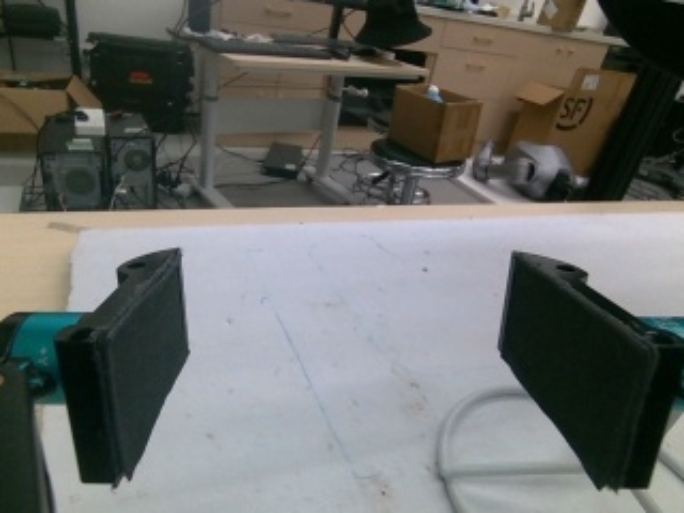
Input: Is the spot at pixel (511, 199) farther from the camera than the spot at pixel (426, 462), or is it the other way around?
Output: the spot at pixel (511, 199)
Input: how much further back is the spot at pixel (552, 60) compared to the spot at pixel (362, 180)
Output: roughly 0.6 m
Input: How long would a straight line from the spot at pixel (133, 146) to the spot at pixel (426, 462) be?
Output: roughly 1.5 m
